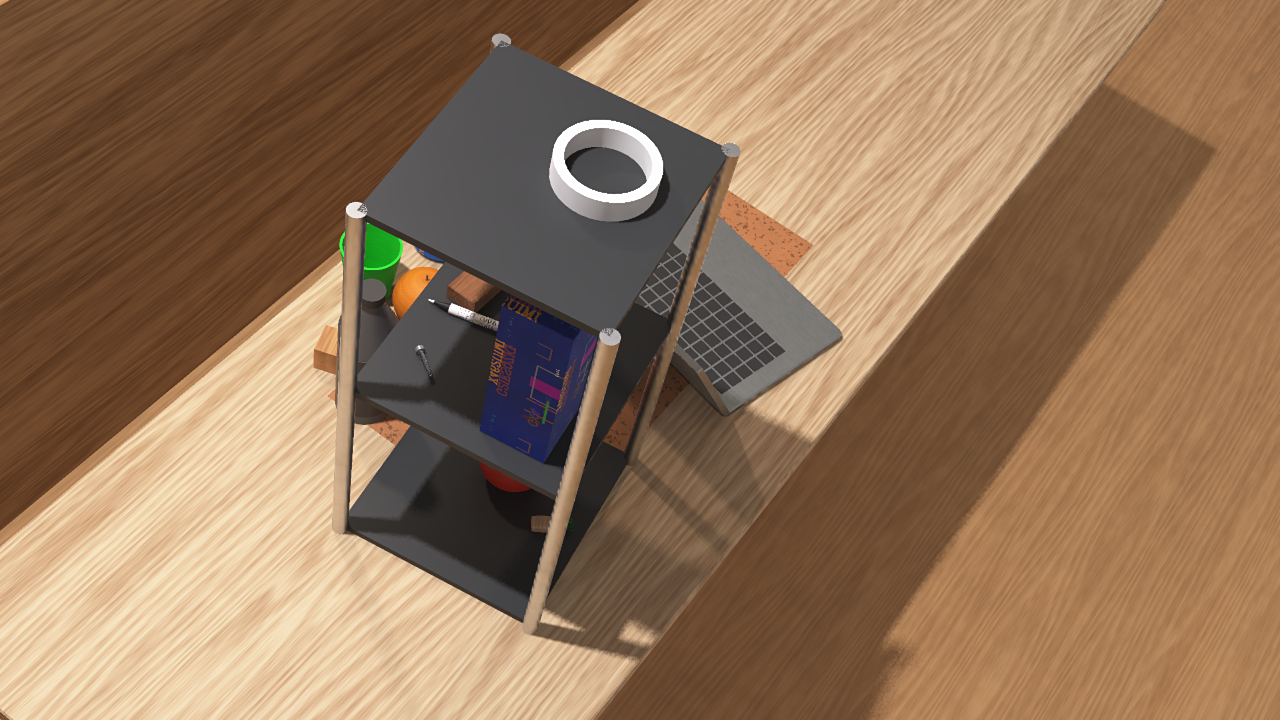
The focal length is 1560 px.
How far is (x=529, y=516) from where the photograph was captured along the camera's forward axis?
1720mm

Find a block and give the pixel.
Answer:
[471, 292]

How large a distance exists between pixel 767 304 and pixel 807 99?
39.8cm

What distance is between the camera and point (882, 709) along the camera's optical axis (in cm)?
235.3

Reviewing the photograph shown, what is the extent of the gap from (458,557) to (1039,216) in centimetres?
174.2

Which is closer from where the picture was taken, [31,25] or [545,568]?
[545,568]

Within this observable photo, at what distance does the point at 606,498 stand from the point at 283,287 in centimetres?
102.8

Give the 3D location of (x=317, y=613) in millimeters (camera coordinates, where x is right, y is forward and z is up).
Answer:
(-334, 1618, -263)

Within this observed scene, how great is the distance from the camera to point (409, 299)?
5.912 ft

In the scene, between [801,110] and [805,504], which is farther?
[805,504]

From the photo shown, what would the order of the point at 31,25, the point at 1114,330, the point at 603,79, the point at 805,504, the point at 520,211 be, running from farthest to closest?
the point at 1114,330 → the point at 805,504 → the point at 603,79 → the point at 31,25 → the point at 520,211

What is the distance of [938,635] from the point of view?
244.5 cm

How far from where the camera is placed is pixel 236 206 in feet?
7.55

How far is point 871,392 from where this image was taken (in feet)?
8.87

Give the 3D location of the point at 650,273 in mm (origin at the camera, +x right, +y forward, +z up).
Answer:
(9, 1286, 71)

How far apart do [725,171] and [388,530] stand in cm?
56.9

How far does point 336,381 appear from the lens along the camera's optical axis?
1731mm

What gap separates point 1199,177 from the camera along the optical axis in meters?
3.19
